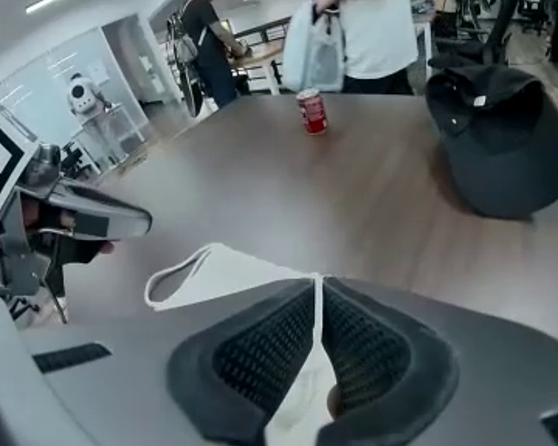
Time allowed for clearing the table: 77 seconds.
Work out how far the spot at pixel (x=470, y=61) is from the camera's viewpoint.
about 1002 millimeters
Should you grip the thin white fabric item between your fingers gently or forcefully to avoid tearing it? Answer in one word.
Gently
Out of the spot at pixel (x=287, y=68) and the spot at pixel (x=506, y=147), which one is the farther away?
the spot at pixel (x=287, y=68)
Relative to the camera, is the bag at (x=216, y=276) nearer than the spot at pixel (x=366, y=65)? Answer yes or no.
yes
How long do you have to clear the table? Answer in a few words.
77 seconds
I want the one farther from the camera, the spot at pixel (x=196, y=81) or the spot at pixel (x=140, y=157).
the spot at pixel (x=140, y=157)
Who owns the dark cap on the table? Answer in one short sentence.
I can't tell from the photo who owns the cap.
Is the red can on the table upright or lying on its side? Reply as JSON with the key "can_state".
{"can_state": "upright"}
